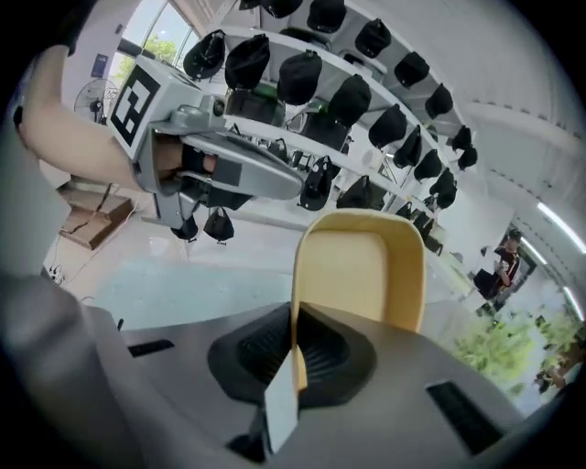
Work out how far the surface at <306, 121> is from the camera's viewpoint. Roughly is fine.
58 cm
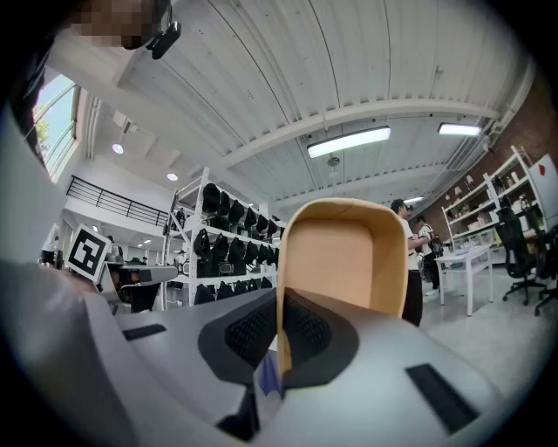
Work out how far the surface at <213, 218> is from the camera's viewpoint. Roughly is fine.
125 cm
